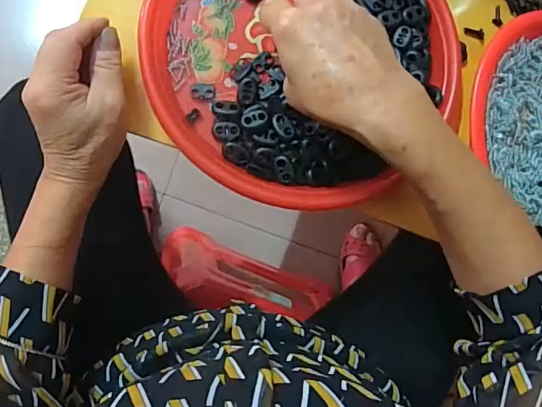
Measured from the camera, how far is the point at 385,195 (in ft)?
1.181

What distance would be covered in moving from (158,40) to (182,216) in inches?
21.69

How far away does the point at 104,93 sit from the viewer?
0.303m

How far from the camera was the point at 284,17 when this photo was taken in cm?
28.1

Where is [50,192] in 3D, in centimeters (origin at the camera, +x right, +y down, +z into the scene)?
(-14.9, -0.8, 31.4)

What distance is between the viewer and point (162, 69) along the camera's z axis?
13.62 inches

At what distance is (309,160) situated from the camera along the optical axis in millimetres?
352

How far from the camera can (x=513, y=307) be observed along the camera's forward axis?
0.278 m

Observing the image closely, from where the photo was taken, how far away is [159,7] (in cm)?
33.6

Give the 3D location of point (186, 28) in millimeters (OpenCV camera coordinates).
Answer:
(-62, -134, 358)

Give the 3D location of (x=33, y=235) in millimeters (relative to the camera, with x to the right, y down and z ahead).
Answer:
(-161, 22, 310)

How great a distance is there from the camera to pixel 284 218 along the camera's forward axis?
0.917 m

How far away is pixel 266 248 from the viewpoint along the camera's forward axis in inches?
35.27
